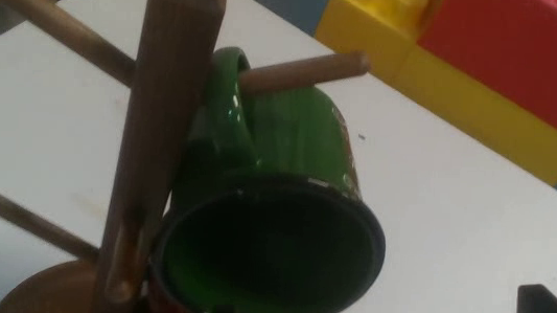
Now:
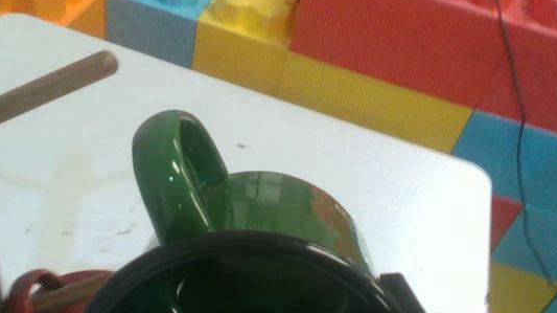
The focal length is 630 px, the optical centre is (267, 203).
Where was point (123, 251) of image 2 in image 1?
hidden
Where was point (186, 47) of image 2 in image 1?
[313, 15]
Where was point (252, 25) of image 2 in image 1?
[386, 9]
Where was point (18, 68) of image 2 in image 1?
hidden
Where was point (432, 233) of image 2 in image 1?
[535, 274]
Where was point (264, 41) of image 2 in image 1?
[394, 28]
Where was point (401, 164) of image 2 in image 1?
[517, 194]
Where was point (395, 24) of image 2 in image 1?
[537, 44]
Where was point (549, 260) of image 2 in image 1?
out of view
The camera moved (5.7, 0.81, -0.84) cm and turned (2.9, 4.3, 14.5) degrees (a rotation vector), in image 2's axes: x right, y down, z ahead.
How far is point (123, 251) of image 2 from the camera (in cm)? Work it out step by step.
Same point in image 1: hidden, so can't triangulate
Estimated depth: about 54.0 cm
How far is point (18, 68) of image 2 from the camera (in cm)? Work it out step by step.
Same point in image 1: hidden, so can't triangulate
Estimated depth: about 67.3 cm
